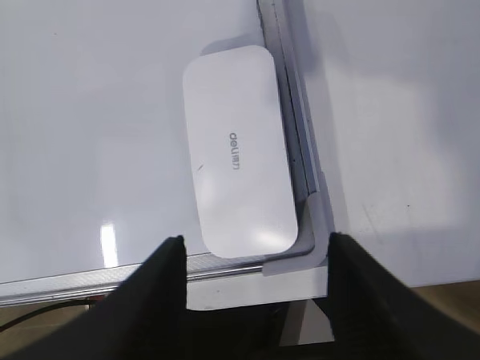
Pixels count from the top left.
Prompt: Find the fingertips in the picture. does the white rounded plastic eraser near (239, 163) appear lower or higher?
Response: Higher.

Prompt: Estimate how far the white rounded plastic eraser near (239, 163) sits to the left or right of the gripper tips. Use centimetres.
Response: Left by 0.7 centimetres.

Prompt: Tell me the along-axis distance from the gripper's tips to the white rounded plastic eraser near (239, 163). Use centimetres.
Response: ~12.1 centimetres.

